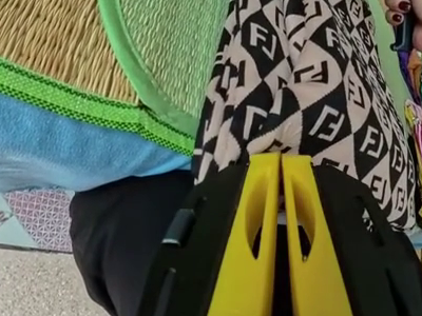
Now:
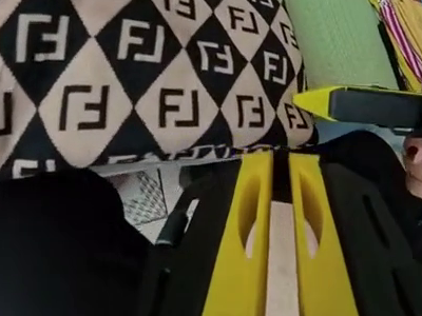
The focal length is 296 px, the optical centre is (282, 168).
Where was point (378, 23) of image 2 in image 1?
[408, 137]
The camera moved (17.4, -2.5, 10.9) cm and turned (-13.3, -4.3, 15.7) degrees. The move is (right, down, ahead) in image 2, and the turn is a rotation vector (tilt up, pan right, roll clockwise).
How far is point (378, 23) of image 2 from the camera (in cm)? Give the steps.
In image 1: (408, 137)
Lens distortion: too large to triangulate
Estimated depth ≈ 89.0 cm
